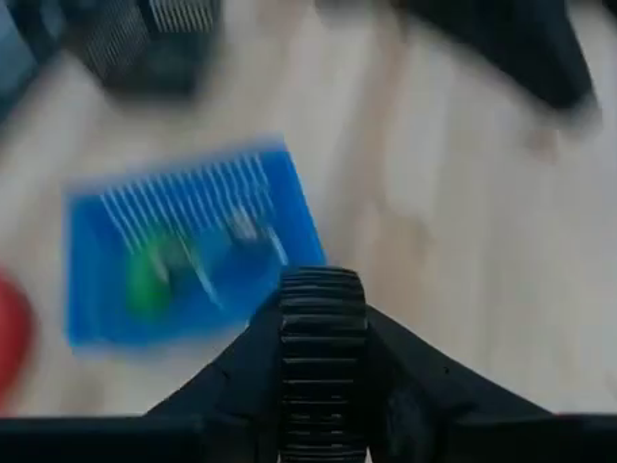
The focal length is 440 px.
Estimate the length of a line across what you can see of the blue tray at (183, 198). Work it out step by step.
Real span ~ 15.1 cm
Edges: (69, 272), (311, 222)
Span in pixels = sqrt((311 - 69)**2 + (272 - 222)**2) = 247 px
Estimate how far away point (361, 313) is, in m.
0.091
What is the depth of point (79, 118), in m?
0.425
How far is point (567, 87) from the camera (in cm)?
13.2
